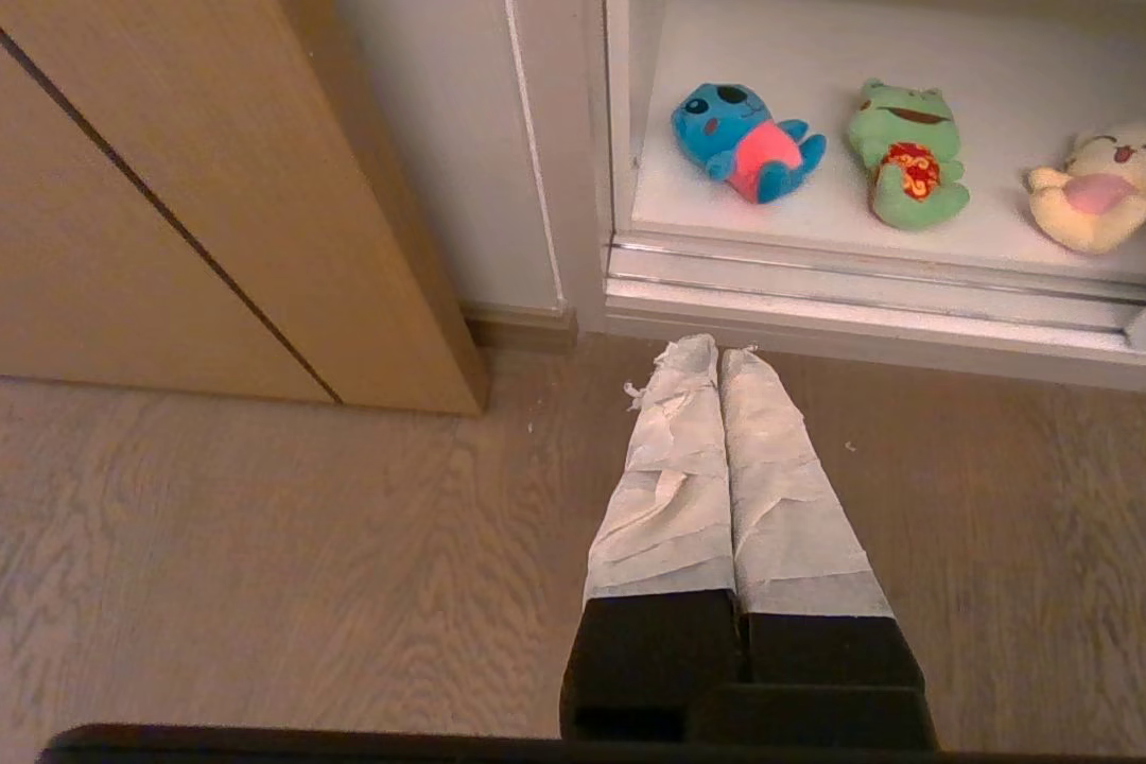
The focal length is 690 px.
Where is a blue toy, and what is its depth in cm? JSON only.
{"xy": [751, 152], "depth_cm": 77.9}
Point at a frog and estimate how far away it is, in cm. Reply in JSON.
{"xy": [902, 125], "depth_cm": 79.3}
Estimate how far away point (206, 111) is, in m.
0.383
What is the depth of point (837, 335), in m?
0.810
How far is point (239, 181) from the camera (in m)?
0.435
